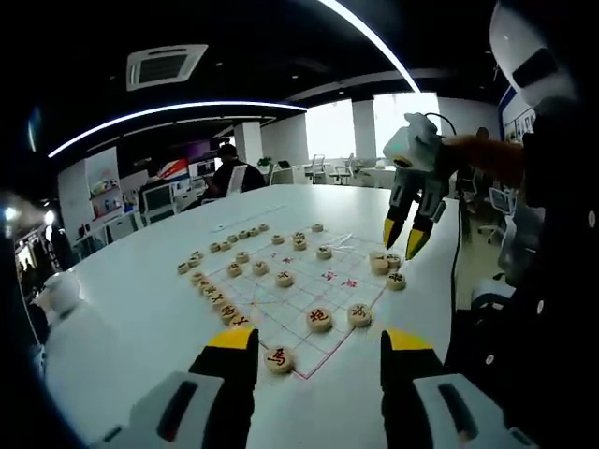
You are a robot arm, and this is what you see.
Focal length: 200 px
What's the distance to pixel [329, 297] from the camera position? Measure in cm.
The depth of pixel [329, 297] is 23.9 cm.
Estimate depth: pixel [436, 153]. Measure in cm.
Pixel [436, 153] appears at a camera distance of 20.0 cm.
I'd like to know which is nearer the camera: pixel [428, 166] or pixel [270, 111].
Comparing how far pixel [428, 166] and pixel [270, 111] are from the camera, the nearer is pixel [428, 166].
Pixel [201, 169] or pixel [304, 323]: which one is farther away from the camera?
Out of pixel [201, 169] and pixel [304, 323], the one further from the camera is pixel [201, 169].
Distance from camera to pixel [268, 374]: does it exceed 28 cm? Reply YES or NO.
NO
